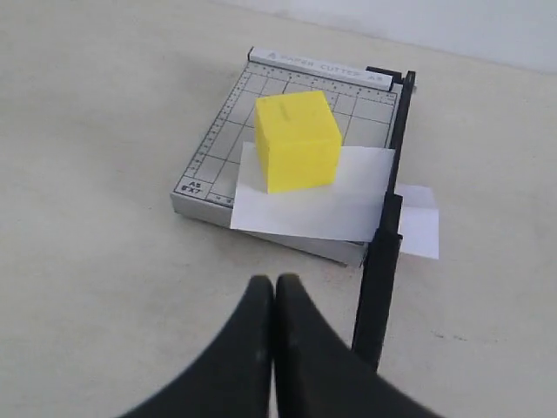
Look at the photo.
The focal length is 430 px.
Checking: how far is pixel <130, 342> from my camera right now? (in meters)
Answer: 0.339 m
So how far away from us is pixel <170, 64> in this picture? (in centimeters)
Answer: 55.5 cm
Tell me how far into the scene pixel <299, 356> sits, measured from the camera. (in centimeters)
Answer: 7.7 cm
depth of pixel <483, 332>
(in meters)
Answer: 0.348 m
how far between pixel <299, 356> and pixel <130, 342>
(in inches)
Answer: 11.9 in
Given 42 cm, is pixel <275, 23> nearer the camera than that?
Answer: No
